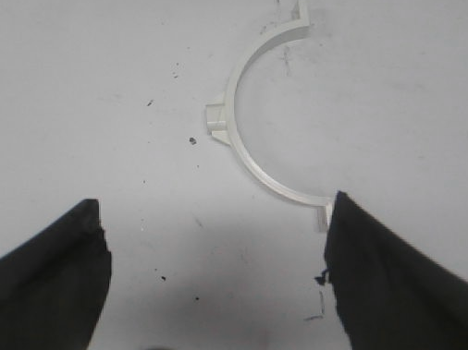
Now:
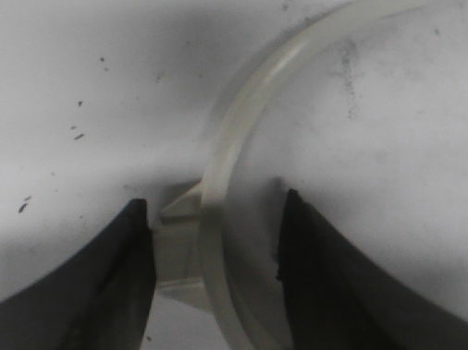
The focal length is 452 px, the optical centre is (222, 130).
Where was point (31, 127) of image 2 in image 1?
[156, 72]
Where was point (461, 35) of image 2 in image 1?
[330, 46]
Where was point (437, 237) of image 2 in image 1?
[326, 127]
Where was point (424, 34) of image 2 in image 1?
[316, 45]
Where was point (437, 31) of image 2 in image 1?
[321, 45]
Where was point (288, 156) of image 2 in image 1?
[261, 89]
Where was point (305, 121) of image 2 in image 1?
[269, 76]
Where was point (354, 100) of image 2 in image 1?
[289, 68]
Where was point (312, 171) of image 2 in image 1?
[271, 96]
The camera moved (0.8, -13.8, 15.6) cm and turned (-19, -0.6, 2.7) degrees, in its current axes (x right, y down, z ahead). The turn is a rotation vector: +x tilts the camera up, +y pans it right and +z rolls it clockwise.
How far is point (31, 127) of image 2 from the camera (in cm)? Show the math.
Same point in image 1: (156, 72)
Lens distortion: small
Corrected for the turn = (156, 72) rotated by (19, 0.6, -2.7) degrees = (147, -90)
Shift in y = -90 − 127 = -217 px
Pixels from centre = -90 − 130 = -220 px
Depth = (focal length × move down − pixels from centre × move ahead) / shift = (452 × (-13.8) − (-220) × 15.6) / (-217) = (-6237.6 − (-3432)) / (-217) = -2805.6 / (-217) = 12.9 cm
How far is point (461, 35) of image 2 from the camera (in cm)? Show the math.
Same point in image 1: (330, 46)
Lens distortion: small
Corrected for the turn = (330, 46) rotated by (19, 0.6, -2.7) degrees = (341, -133)
Shift in y = -133 − 35 = -168 px
Pixels from centre = -133 − 130 = -263 px
Depth = (focal length × move down − pixels from centre × move ahead) / shift = (452 × (-13.8) − (-263) × 15.6) / (-168) = (-6237.6 − (-4102.8)) / (-168) = -2134.8 / (-168) = 12.7 cm
